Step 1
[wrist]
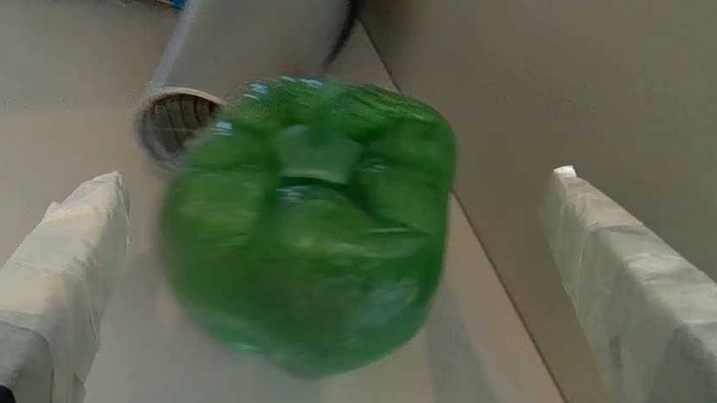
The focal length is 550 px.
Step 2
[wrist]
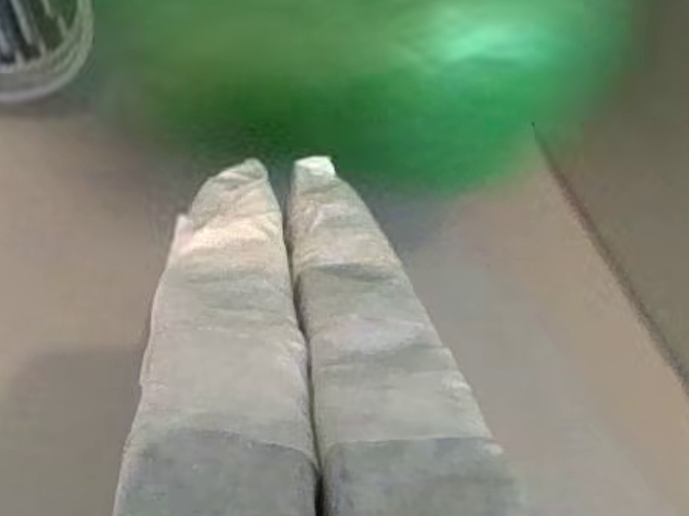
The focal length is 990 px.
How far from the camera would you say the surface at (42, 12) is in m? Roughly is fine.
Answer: ~0.16 m
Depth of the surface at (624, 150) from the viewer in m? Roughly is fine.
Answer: ~0.18 m
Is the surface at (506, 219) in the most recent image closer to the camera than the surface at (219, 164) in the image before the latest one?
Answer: No
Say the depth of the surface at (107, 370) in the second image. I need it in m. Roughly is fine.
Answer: ~0.15 m
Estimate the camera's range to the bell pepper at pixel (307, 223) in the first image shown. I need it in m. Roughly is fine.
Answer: ~0.12 m
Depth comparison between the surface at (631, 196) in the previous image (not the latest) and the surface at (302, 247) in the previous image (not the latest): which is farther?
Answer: The surface at (631, 196) in the previous image (not the latest)
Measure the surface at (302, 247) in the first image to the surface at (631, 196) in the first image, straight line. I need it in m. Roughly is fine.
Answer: ~0.10 m
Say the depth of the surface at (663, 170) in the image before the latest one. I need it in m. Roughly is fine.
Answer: ~0.15 m
